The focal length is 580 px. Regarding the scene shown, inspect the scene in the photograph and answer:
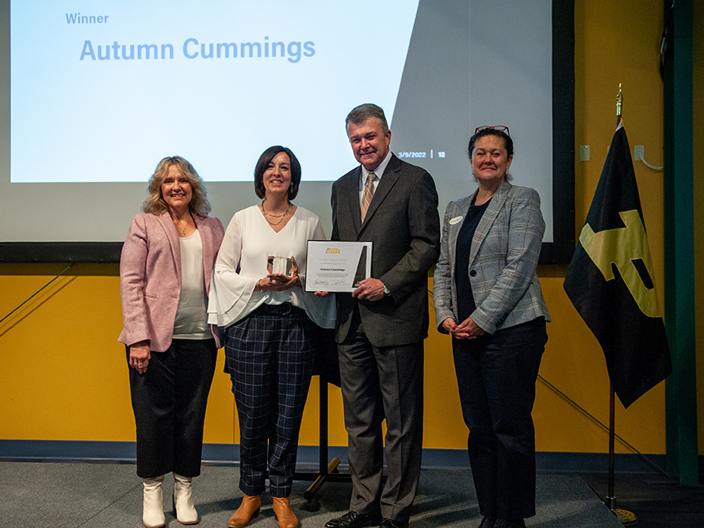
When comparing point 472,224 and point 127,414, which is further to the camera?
point 127,414

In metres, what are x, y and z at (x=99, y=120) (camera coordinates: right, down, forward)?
(-1.43, -0.81, 3.24)

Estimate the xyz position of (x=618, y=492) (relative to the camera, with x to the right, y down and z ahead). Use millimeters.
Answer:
(1313, 1127, 2879)

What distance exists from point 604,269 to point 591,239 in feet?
0.50

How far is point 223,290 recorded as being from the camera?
2339mm

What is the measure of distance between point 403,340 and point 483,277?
1.26 ft

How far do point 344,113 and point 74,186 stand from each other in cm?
160

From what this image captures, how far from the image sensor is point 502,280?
2.12 metres

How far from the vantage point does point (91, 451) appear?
335 cm

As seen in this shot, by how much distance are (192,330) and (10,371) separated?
5.53ft

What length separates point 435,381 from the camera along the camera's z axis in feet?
10.6

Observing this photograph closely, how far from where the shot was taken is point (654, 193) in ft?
10.3

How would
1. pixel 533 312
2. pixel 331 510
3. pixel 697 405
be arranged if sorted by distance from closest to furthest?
pixel 533 312 < pixel 331 510 < pixel 697 405

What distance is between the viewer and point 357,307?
90.8 inches

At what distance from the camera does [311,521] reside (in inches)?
96.4

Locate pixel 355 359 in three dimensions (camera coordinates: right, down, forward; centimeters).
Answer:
(1, 38, 230)

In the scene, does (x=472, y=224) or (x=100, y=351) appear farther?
(x=100, y=351)

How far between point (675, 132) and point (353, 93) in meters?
1.67

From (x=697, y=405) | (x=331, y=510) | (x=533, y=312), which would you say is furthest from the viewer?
(x=697, y=405)

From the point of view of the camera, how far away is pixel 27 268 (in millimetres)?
3342

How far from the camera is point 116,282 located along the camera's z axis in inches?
130

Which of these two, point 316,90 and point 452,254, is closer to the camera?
point 452,254

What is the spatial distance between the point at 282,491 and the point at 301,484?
24.3 inches
